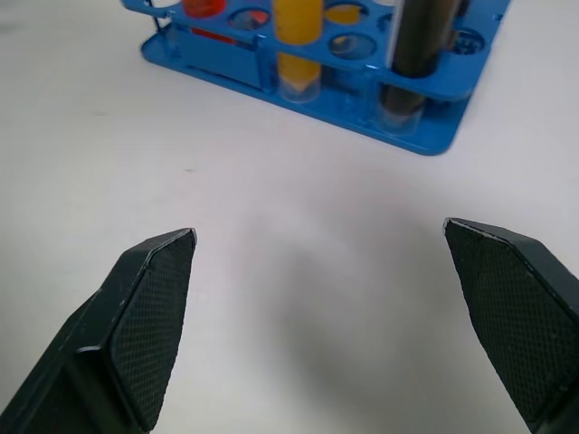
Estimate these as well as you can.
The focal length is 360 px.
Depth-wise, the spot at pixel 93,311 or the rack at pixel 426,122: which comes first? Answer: the spot at pixel 93,311
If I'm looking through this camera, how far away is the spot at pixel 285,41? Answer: 0.210 meters
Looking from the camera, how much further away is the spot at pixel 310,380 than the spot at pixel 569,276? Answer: 0.085 meters
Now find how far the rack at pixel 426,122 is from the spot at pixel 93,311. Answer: 0.218 meters
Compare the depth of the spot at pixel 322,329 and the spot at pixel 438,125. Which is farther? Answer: the spot at pixel 438,125
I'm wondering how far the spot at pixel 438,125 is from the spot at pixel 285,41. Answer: 0.108 meters
